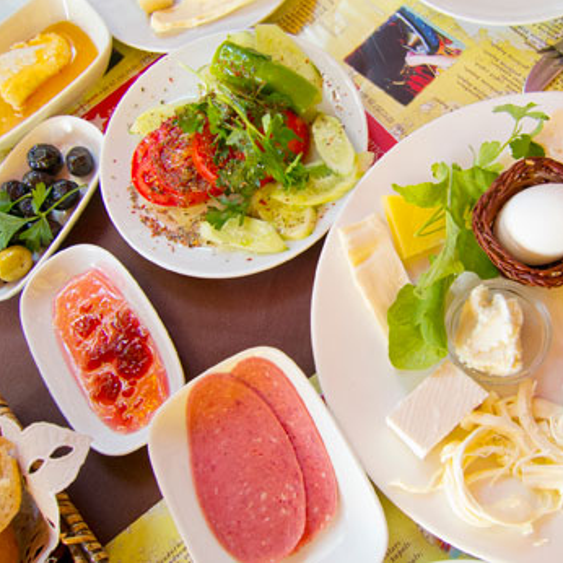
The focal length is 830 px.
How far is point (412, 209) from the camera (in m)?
0.476
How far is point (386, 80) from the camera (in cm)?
57.7
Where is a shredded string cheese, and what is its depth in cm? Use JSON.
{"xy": [539, 469], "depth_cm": 43.4}
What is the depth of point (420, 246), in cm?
47.6
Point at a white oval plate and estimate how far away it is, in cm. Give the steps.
Pixel: (179, 90)
Opposite edges: (111, 217), (349, 80)
Apparent size = √((349 - 111)² + (217 - 80)²) = 275 px
Physical size ≈ 18.2 cm
Distance = focal length × physical size / apparent size = 830 × 18.2 / 275 = 54.9 cm
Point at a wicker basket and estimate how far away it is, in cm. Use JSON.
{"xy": [518, 184], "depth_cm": 45.4}
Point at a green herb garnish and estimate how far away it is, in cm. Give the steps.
Pixel: (459, 243)
Opposite edges: (397, 366), (511, 106)
Apparent size = √((511 - 397)² + (366 - 106)²) = 284 px
Physical size ≈ 15.6 cm
Distance = focal length × physical size / apparent size = 830 × 15.6 / 284 = 45.6 cm
